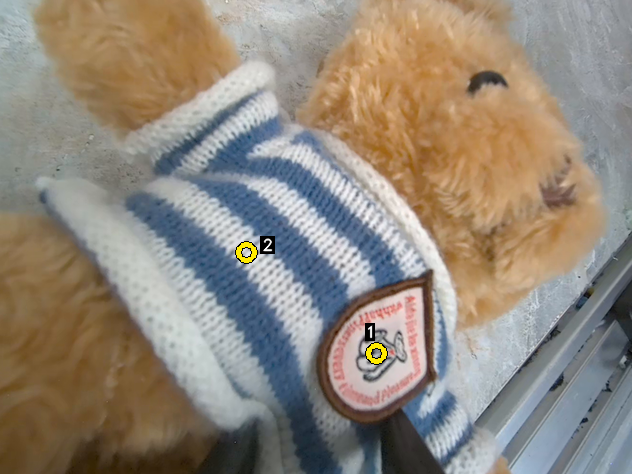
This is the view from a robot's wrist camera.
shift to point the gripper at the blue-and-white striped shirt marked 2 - 1 inch left, 2 inches up
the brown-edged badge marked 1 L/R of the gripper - right
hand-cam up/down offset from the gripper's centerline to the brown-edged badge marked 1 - 1 inch up
